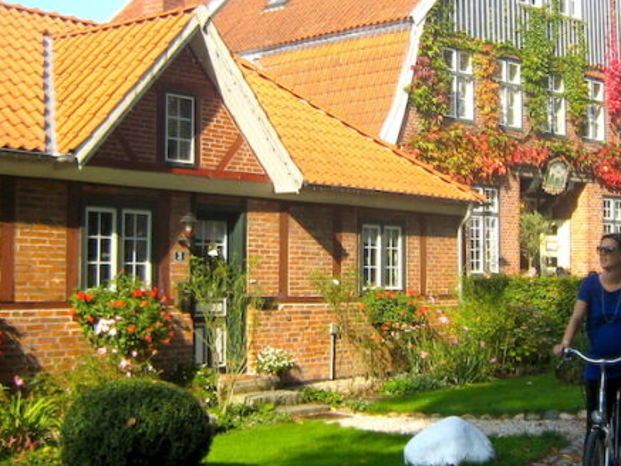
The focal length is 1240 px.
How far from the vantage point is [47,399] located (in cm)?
1424

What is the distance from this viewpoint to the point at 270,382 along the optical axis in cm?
1738

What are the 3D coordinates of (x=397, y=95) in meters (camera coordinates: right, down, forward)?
(1.77, -2.81, 25.21)

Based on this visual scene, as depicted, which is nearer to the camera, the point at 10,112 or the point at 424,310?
the point at 10,112

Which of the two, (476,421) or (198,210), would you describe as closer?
(476,421)

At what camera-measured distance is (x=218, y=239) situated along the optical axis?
18.2 m

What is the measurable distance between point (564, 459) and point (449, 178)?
13780mm

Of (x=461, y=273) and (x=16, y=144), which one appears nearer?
(x=16, y=144)

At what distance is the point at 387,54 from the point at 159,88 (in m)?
10.0

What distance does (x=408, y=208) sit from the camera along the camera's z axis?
69.3ft

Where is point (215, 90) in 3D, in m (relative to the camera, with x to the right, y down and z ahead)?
(-1.36, -2.04, 17.67)

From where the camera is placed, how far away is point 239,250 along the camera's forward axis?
59.6ft

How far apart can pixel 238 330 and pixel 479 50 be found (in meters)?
12.1

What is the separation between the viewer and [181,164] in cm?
1712

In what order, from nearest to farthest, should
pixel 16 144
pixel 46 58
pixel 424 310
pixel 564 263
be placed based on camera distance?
pixel 16 144 → pixel 46 58 → pixel 424 310 → pixel 564 263

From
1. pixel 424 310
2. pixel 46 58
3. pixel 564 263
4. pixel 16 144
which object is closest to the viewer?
pixel 16 144

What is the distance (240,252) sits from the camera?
715 inches

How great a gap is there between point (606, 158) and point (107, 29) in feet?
53.6

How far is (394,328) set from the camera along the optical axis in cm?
1990

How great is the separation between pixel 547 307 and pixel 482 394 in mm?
5929

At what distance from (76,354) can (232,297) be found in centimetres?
289

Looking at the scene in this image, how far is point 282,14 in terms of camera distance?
29.7 m

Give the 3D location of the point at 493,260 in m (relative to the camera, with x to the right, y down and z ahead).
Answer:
(4.09, 0.61, 27.66)
